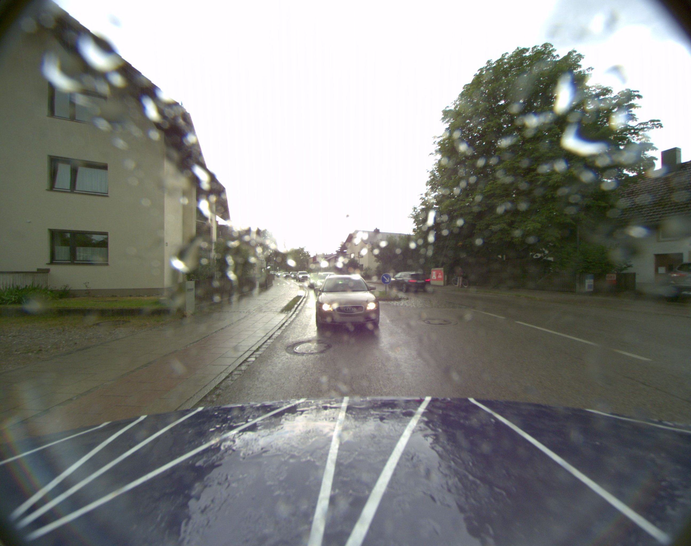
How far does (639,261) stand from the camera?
13421mm

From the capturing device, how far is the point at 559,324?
22.4 feet

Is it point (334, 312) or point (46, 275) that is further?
point (46, 275)

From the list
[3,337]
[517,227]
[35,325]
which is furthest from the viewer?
[517,227]

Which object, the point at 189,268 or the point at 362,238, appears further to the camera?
the point at 362,238

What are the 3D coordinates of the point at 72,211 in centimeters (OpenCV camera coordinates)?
(-1116, -260, 987)

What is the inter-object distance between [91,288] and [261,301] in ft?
22.2

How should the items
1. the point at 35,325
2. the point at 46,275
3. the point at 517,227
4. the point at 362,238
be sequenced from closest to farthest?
the point at 35,325 → the point at 46,275 → the point at 517,227 → the point at 362,238

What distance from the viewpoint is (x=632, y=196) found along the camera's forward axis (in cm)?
1550

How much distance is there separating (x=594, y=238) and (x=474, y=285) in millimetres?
7369

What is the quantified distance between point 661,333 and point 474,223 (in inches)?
444

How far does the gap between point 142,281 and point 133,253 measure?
50.3 inches

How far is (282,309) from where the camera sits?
10330mm

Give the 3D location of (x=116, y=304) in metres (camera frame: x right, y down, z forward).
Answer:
(-8.42, 1.04, 8.87)

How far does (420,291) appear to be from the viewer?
15453 millimetres

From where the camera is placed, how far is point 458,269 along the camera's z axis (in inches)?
814

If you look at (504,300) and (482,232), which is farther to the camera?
(482,232)

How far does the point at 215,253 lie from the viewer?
1827 centimetres

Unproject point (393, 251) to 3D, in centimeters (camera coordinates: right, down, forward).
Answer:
(561, -288, 2928)

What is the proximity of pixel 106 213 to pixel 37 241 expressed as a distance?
245cm

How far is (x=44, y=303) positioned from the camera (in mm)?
8111

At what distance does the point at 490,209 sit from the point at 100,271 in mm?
21465

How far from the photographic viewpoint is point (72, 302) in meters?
9.02
